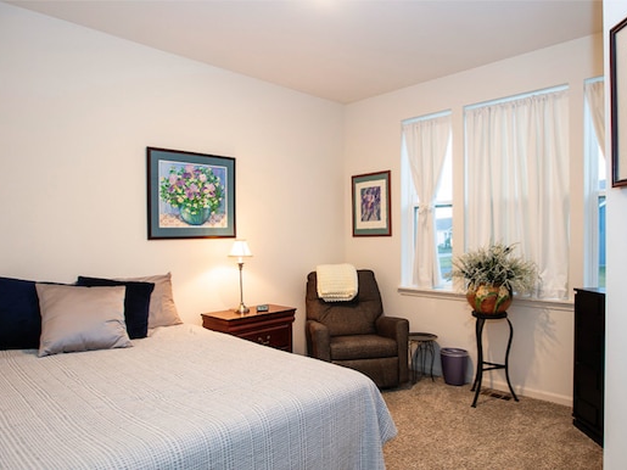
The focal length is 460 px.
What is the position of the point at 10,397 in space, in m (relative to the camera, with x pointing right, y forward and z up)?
(-1.21, 1.78, -0.65)

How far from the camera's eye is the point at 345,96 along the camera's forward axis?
477 centimetres

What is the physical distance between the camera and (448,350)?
4161 mm

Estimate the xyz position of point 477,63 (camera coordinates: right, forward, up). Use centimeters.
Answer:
(140, 393, 145)

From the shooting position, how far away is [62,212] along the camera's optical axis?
3.00m

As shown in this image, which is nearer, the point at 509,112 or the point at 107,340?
the point at 107,340

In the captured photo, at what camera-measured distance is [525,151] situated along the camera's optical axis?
378cm

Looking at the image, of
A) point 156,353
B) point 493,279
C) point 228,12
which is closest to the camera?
point 156,353

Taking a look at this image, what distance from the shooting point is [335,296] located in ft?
13.9

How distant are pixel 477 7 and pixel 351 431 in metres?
2.63

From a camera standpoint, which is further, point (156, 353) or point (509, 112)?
point (509, 112)

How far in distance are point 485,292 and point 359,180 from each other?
1.92 m

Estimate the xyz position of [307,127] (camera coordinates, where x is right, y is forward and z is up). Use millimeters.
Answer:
(-65, 4672, 1102)

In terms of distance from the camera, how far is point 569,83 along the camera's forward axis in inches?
138

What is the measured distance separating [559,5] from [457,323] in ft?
8.46

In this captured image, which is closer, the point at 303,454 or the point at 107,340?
the point at 303,454

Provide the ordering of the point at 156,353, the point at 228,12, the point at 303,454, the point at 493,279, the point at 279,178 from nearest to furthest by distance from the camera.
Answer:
the point at 303,454
the point at 156,353
the point at 228,12
the point at 493,279
the point at 279,178

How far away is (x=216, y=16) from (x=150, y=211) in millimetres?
1466

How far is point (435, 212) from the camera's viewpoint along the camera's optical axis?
4.37 meters

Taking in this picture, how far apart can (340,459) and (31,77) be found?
2908mm

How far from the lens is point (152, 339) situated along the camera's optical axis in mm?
2851

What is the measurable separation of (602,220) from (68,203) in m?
3.82

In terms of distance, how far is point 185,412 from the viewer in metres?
1.65
